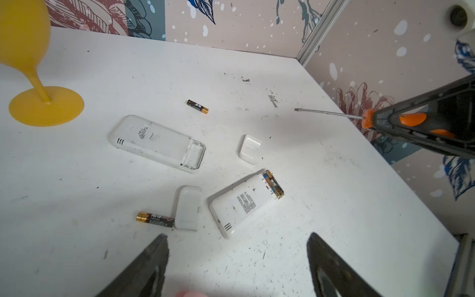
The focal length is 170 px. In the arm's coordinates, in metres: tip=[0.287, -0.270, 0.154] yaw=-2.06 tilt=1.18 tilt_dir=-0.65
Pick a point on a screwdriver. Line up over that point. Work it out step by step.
Screwdriver: pixel (367, 119)
Going straight down, the gripper lands at: (191, 268)
Gap right in the picture ≈ 0.138 m
Gap up in the picture ≈ 0.112 m
Picture right, in the arm's axes = (cos(yaw), sin(yaw)) = (cos(-2.06), sin(-2.06)) = (-0.470, -0.883)
Picture up, in the arm's axes = (-sin(yaw), cos(yaw)) = (0.883, -0.470)
Move = gap right · picture right + gap up · picture up = 0.138 · (-0.470, -0.883) + 0.112 · (0.883, -0.470) = (0.034, -0.174) m
Goal = tip + move = (0.287, -0.270) + (0.034, -0.174) = (0.321, -0.444) m
Distance to move = √(0.034² + (-0.174)²) = 0.177 m
Already lined up (within 0.02 m)? 0.177 ≥ 0.02, so no
